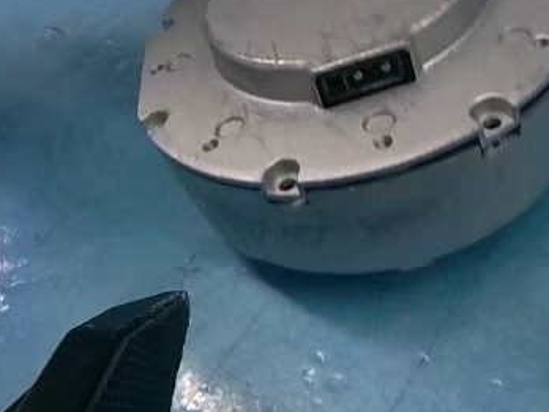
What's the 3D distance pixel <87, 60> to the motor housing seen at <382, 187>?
approximately 15.0 centimetres

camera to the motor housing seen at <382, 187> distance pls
approximately 10.1 centimetres

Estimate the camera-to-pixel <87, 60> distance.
approximately 21.9 centimetres

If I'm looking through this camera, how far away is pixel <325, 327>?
approximately 13.1 centimetres

